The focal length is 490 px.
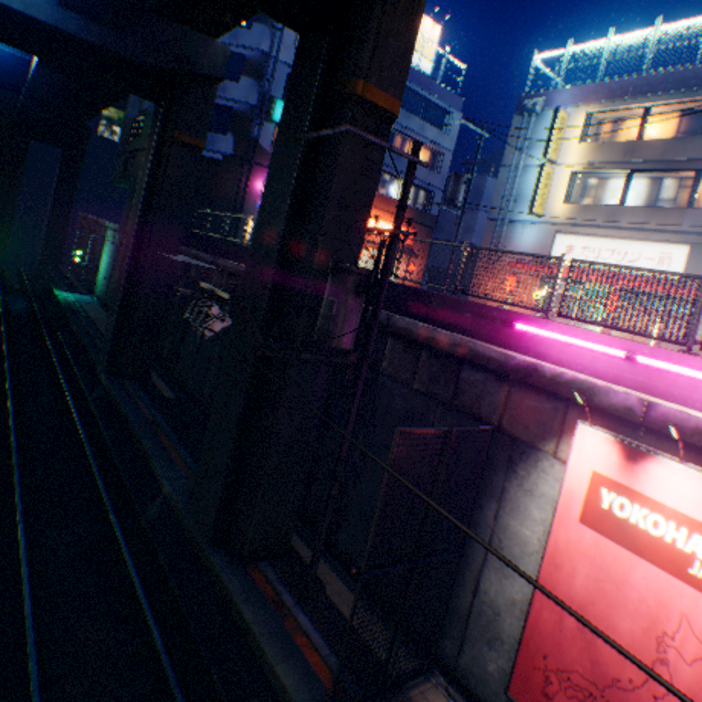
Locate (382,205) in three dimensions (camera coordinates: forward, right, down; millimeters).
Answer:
(33382, 2259, -10358)

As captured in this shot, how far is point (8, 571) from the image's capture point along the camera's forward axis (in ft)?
38.4

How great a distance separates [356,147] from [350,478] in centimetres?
799

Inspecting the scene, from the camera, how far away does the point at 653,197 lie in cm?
2048

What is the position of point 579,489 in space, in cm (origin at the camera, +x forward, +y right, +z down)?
(724, 338, 200)

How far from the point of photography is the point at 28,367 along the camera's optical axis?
2513 cm

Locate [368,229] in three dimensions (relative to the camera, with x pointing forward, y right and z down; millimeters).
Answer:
(10363, 401, -2666)

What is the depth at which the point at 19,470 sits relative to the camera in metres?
15.3

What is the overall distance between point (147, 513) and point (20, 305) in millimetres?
30302

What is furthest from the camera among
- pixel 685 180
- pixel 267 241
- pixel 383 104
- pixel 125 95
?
pixel 125 95

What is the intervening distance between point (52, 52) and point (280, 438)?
18.1m

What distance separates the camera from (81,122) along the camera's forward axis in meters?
51.2

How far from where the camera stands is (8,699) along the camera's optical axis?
9182 mm

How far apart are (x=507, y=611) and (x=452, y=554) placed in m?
1.24

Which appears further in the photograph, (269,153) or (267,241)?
(269,153)

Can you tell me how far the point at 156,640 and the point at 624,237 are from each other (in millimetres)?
21680

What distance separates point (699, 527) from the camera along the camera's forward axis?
6.01 m

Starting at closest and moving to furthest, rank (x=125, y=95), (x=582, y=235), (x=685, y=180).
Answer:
(x=685, y=180) < (x=582, y=235) < (x=125, y=95)

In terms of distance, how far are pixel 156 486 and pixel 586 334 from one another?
42.4ft

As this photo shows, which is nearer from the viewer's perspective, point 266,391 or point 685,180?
point 266,391

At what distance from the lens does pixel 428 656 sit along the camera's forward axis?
33.1 ft

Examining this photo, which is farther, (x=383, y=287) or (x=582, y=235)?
(x=582, y=235)

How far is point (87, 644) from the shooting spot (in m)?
10.5
